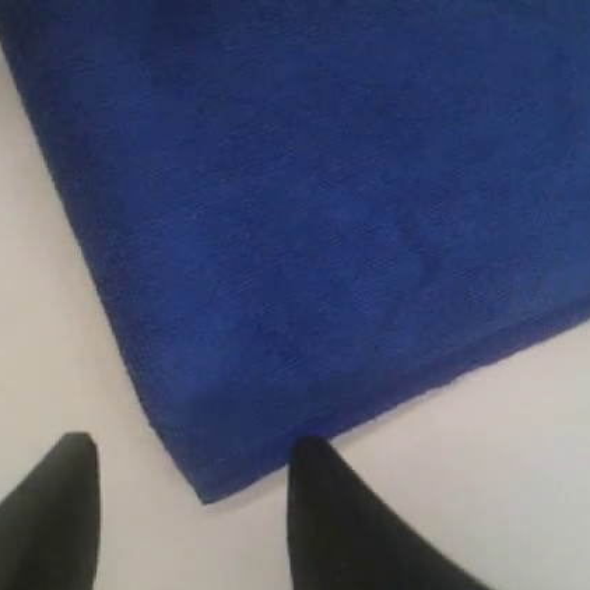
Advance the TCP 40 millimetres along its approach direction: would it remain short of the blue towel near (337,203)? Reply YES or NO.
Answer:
YES
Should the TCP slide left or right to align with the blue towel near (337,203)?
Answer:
right
